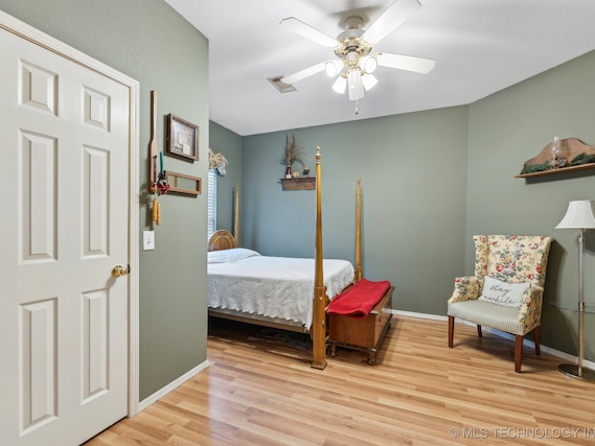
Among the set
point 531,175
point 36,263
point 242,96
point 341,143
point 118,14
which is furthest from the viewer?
point 341,143

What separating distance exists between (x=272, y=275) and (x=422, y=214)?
2.25 m

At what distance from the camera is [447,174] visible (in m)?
3.64

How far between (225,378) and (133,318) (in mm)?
901

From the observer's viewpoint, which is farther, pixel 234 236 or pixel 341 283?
pixel 234 236

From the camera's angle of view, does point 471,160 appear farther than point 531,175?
Yes

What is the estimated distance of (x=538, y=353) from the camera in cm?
261

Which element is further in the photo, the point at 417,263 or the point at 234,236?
the point at 234,236

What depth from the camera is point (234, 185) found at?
4.68 meters

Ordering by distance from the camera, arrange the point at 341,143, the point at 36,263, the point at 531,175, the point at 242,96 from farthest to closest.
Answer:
the point at 341,143
the point at 242,96
the point at 531,175
the point at 36,263

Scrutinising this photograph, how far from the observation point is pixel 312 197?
4.39 m

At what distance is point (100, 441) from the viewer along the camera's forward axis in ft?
5.14

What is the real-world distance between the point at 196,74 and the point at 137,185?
107cm

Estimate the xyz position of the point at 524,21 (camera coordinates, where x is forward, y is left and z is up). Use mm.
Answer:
(2052, -1686, 1497)

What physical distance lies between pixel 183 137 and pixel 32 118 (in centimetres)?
89

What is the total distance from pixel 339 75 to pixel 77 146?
194 centimetres

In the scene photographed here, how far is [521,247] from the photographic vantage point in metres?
2.80

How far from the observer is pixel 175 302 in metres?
2.09

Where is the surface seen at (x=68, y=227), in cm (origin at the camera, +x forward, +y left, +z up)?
(144, 114, -2)

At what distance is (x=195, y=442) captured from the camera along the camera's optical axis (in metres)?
1.56

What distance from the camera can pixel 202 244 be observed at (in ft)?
7.75

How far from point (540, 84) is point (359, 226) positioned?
95.4 inches

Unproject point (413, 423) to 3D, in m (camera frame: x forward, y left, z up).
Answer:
(1.68, -0.70, -1.21)
